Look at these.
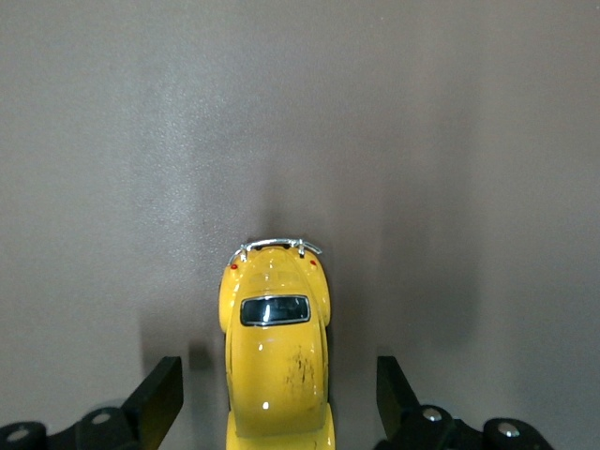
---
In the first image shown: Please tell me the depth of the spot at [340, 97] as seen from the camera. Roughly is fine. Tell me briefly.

Around 0.16 metres.

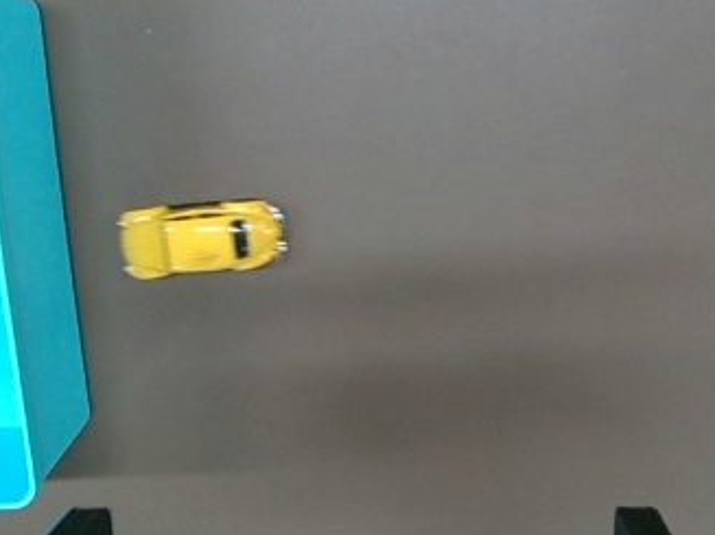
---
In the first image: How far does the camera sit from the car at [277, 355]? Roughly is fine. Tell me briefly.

Its depth is about 0.13 metres.

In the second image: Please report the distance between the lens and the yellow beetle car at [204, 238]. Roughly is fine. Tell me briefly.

0.55 metres, roughly.

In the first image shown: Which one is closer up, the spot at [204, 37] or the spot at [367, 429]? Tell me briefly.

I'd say the spot at [204, 37].

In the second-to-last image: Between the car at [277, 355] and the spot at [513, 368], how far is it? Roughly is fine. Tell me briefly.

It's about 0.13 metres.

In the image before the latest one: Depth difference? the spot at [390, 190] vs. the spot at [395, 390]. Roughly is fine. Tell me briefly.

by 0.04 metres

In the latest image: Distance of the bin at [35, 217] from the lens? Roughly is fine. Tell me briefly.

I'd estimate 0.55 metres.

